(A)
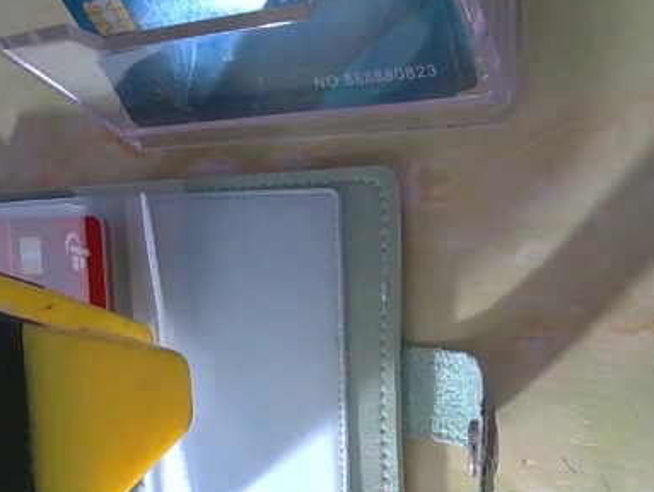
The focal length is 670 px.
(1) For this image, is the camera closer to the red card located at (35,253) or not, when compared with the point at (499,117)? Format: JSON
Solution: {"value": false}
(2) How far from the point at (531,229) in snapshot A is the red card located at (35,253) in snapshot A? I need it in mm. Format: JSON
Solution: {"value_mm": 137}
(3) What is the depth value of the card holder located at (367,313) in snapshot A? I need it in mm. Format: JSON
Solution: {"value_mm": 151}
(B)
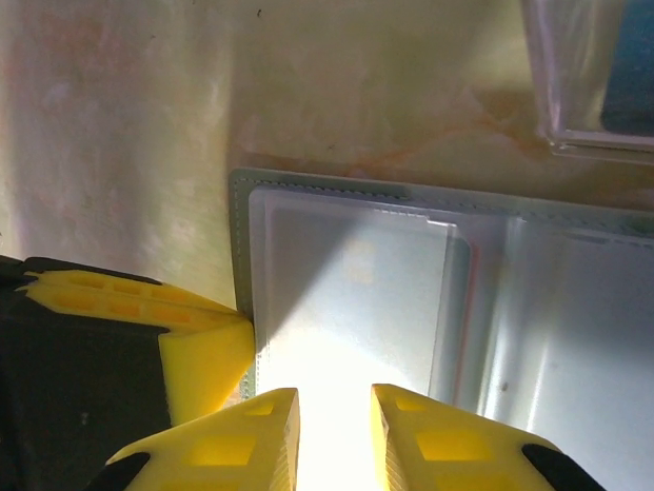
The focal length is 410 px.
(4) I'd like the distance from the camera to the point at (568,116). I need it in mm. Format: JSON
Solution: {"value_mm": 78}
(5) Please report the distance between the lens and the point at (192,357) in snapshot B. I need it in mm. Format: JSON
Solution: {"value_mm": 106}
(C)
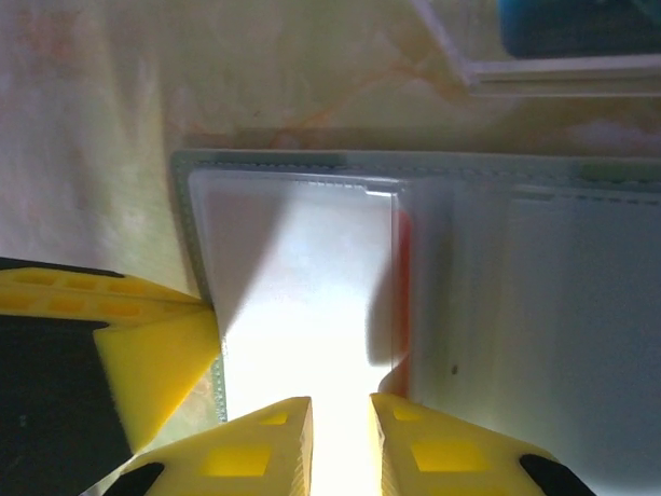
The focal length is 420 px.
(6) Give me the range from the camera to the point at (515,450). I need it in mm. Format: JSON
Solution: {"value_mm": 64}
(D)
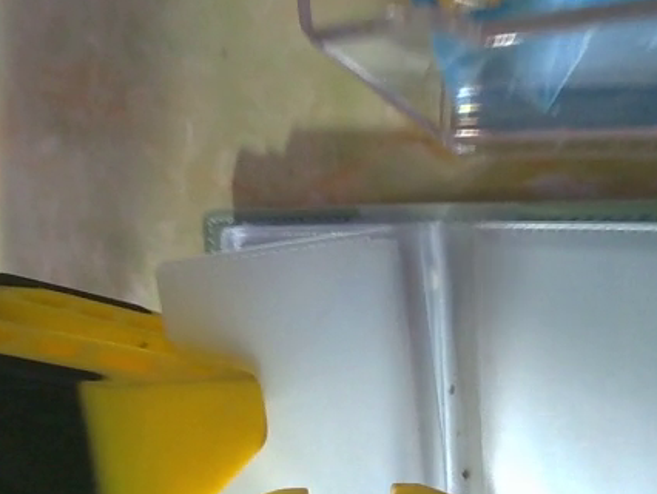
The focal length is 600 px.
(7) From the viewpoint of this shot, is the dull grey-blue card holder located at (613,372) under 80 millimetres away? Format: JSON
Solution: {"value": false}
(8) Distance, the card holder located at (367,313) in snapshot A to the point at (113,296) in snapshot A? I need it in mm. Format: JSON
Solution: {"value_mm": 76}
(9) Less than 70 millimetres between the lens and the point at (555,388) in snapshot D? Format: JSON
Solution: {"value": false}
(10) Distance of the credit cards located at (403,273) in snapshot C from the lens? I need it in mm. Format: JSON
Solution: {"value_mm": 87}
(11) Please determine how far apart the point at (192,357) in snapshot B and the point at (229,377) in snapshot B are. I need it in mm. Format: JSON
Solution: {"value_mm": 20}
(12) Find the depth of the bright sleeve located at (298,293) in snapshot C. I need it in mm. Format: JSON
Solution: {"value_mm": 106}
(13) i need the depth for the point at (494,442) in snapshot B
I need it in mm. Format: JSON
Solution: {"value_mm": 65}
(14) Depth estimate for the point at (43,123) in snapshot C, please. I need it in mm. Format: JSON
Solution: {"value_mm": 173}
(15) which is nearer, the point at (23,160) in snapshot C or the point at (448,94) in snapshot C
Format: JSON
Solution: {"value": "point at (448,94) in snapshot C"}
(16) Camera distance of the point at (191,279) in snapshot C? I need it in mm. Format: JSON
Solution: {"value_mm": 141}
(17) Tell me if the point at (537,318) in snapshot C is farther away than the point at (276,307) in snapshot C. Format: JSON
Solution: {"value": false}
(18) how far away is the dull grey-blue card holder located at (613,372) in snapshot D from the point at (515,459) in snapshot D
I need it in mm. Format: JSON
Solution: {"value_mm": 29}
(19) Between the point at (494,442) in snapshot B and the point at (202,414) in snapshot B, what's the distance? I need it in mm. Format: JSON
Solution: {"value_mm": 78}
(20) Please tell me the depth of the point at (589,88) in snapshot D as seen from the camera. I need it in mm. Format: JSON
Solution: {"value_mm": 98}
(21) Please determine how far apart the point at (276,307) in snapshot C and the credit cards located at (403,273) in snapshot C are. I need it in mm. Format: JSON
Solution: {"value_mm": 40}
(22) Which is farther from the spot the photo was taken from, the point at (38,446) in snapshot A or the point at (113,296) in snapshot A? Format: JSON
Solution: {"value": "point at (113,296) in snapshot A"}
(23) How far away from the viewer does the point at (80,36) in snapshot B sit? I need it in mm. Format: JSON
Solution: {"value_mm": 168}
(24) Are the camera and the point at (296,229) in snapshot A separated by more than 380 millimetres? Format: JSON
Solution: {"value": false}
